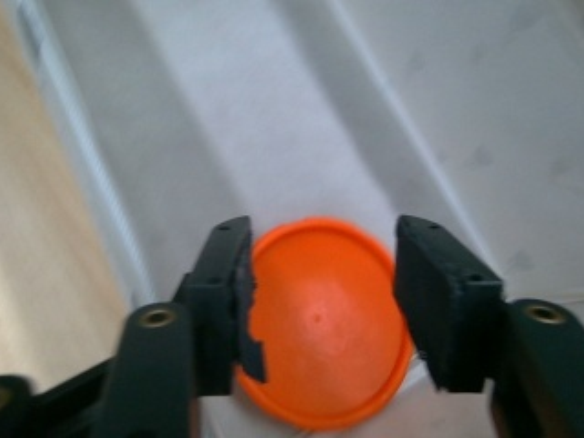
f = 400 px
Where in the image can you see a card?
Not found
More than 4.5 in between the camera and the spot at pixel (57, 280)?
Yes
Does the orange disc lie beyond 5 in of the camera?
Yes
